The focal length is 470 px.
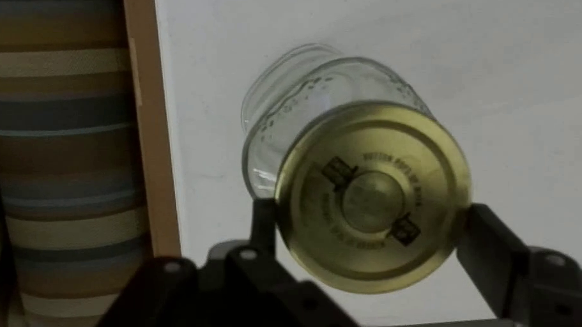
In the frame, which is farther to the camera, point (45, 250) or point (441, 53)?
point (45, 250)

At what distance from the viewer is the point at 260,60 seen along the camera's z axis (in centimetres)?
30.9

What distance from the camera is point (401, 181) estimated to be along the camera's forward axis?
6.12 inches

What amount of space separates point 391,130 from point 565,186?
10.90 inches

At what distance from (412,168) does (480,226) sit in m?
0.029

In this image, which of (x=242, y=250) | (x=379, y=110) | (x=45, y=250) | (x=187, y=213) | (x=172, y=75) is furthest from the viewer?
(x=45, y=250)

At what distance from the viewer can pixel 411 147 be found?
0.153 m

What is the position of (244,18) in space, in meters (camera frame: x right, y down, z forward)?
(-0.030, -0.092, 0.300)

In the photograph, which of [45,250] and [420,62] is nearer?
[420,62]

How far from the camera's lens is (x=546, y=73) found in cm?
33.2

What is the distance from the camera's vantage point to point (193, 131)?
319 millimetres

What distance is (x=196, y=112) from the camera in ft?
1.034

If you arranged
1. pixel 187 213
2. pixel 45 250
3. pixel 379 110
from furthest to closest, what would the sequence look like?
pixel 45 250 → pixel 187 213 → pixel 379 110

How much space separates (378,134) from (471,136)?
21.5 cm

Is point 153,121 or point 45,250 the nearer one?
point 153,121

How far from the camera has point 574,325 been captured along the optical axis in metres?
0.089

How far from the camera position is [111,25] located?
0.349 meters

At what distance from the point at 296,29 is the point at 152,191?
169 mm

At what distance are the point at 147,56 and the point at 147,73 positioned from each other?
0.012 meters

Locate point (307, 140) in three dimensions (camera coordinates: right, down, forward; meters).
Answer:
(0.005, -0.007, 0.153)

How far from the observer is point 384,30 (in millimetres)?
311

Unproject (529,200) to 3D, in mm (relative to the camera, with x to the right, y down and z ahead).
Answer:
(185, 29, 363)

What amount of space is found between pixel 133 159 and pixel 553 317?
13.40 inches
